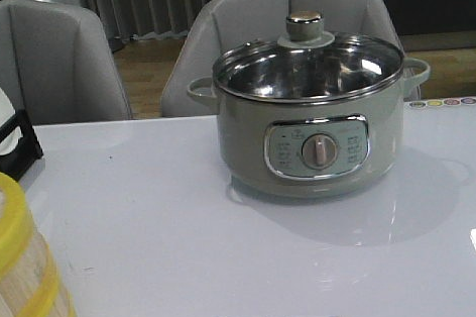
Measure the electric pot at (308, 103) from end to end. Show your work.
Actual span ≈ 24.7 cm
Edge pixels: (213, 70), (398, 146)
Apparent span = √((398 − 213)² + (146 − 70)²) = 200 px
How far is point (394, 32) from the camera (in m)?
0.933
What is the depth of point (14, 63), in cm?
98.1
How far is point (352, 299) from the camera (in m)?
0.479
